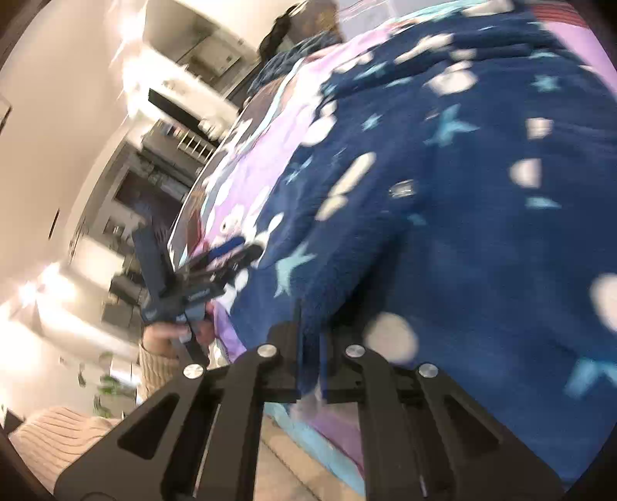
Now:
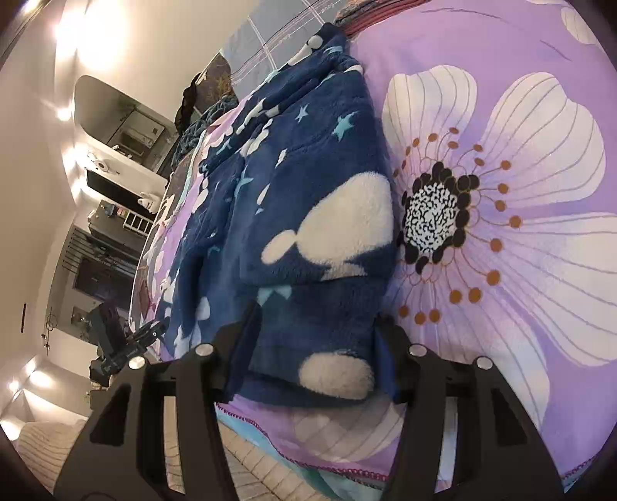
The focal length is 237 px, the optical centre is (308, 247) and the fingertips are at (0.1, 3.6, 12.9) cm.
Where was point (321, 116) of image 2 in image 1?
[579, 102]
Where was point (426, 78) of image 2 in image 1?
out of view
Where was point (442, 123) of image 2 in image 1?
out of view
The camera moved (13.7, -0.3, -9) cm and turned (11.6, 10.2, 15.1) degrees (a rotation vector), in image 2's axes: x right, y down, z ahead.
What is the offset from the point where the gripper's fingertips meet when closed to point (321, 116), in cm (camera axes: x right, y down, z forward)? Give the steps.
Same point in image 1: (579, 102)
Lens distortion: too large to triangulate
Depth ≈ 20.4 cm
Right of the camera ≈ 1.3 cm
Down from the camera ≈ -12.6 cm
From the fingertips = (right, down, depth) − fingertips = (1.3, -12.6, 20.4) − (0.1, 3.6, 12.9) = (1.2, -16.2, 7.5) cm
Between the fingers? no
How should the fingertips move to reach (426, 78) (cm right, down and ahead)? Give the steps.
Same point in image 1: out of view, so can't triangulate
Depth ≈ 12.9 cm
Right of the camera ≈ 9.0 cm
Down from the camera ≈ -12.9 cm
From the fingertips = (right, down, depth) − fingertips = (9.0, -12.9, 12.9) − (0.1, 3.6, 12.9) = (8.9, -16.5, 0.0) cm
Between the fingers? no
